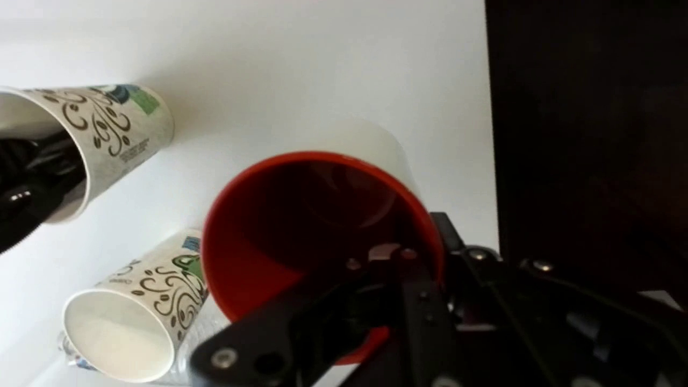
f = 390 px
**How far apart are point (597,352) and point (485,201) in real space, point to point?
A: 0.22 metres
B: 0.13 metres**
A

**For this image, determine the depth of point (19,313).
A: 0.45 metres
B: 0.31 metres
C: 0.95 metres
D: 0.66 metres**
A

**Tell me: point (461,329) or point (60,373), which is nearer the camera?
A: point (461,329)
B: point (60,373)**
A

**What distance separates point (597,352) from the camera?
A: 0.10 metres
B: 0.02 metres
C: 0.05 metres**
A

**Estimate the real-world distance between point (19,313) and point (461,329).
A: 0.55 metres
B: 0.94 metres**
A

